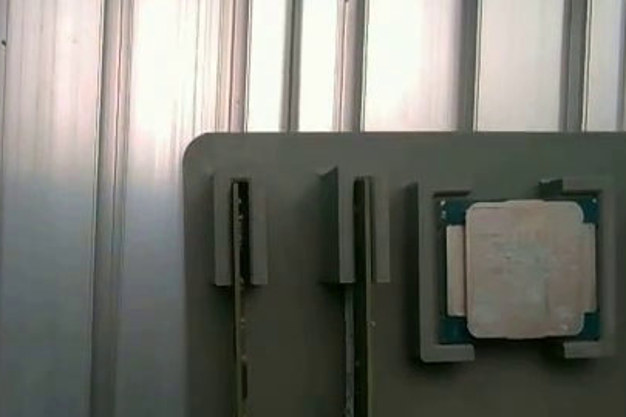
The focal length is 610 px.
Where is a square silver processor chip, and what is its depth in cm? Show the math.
Position in the image: (529, 257)
Edge pixels: (530, 201), (530, 337)
Size in pixels = 337 - 201 = 136 px
True size ≈ 4.3 cm
Depth = focal length * true size / size in pixels = 610 * 4.3 / 136 = 19.3 cm
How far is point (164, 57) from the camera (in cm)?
20.4
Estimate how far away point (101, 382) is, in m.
0.205
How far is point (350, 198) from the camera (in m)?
0.179
